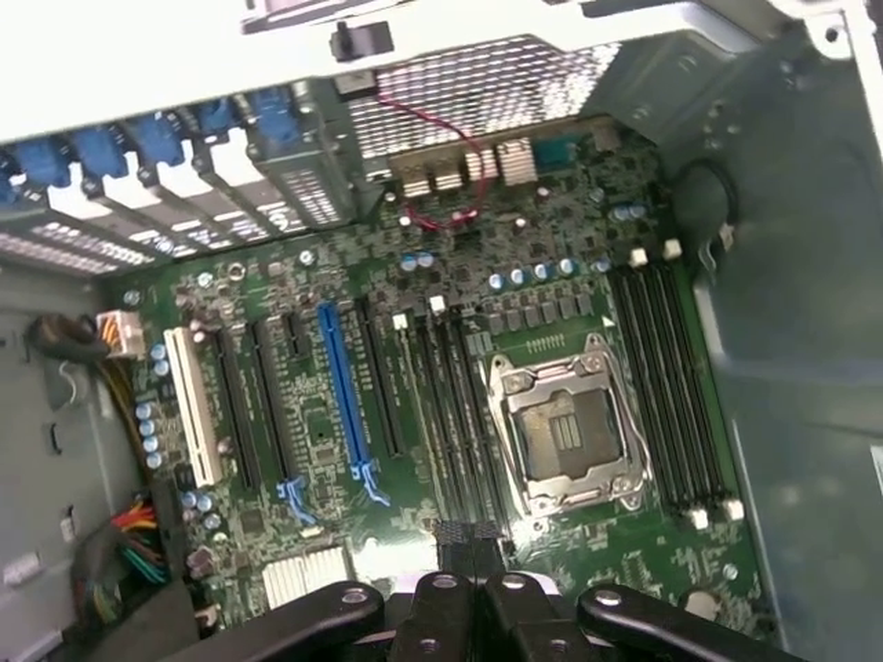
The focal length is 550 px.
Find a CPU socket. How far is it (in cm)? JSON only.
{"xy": [574, 451], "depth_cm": 30.5}
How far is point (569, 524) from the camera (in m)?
0.306
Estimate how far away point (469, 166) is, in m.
0.285
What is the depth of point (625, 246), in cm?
31.5
